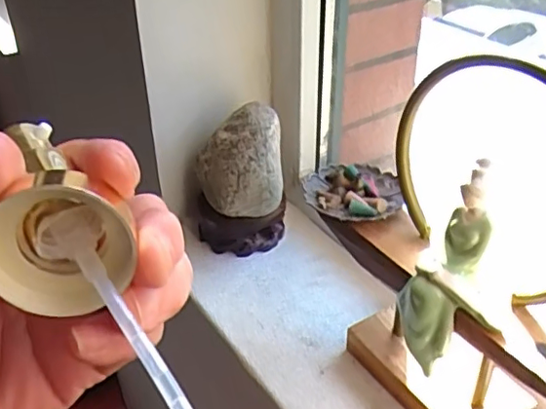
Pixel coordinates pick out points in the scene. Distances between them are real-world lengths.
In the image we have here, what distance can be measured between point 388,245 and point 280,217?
0.191m

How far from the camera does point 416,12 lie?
703mm

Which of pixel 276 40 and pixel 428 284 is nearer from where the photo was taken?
pixel 428 284

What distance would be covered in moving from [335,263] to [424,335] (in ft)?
0.660

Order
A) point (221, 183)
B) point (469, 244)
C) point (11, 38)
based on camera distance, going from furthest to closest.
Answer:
1. point (11, 38)
2. point (221, 183)
3. point (469, 244)

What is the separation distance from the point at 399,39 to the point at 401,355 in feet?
1.340

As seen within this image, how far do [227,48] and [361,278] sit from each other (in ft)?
0.811

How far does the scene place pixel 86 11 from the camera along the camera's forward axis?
73.2 centimetres

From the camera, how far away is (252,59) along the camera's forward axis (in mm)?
552

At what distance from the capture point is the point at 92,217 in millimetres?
164

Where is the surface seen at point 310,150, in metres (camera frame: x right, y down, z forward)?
(0.040, -0.058, 0.639)

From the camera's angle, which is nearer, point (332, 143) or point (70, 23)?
point (332, 143)

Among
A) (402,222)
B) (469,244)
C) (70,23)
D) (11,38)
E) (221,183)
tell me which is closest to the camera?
(469,244)

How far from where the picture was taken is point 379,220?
1.476ft

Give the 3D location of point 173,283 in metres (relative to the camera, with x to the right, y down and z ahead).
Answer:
(-0.029, 0.023, 0.171)

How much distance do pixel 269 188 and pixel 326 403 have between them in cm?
19.9

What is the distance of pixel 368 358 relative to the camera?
477 millimetres

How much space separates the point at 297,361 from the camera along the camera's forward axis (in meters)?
0.493

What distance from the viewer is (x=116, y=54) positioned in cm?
85.7

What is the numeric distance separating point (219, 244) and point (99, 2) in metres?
0.314

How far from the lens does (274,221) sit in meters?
0.609

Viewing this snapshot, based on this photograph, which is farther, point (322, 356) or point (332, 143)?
point (332, 143)

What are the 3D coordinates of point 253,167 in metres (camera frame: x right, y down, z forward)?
(-0.018, -0.033, 0.538)
